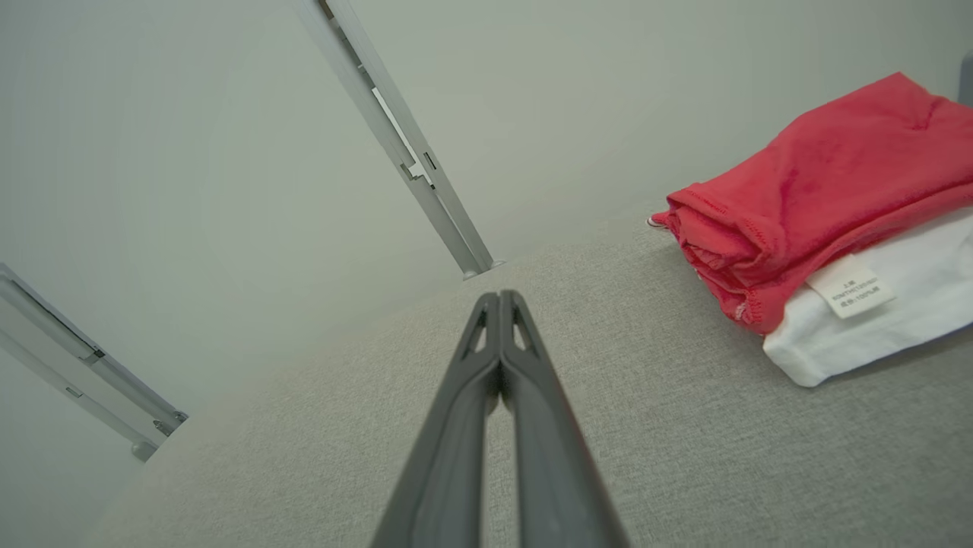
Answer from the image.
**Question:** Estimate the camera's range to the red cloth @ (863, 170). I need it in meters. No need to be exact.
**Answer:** The camera is 0.21 meters from the red cloth @ (863, 170).

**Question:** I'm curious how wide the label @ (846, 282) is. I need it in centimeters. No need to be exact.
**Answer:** It's about 3 centimeters across.

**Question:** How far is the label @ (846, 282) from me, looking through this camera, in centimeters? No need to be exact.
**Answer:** It's roughly 18 centimeters from the lens.

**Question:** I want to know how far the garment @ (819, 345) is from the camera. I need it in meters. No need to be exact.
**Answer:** 0.18 meters, roughly.

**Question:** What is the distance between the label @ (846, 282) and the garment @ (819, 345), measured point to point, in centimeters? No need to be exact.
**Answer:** Looks like 4 centimeters.

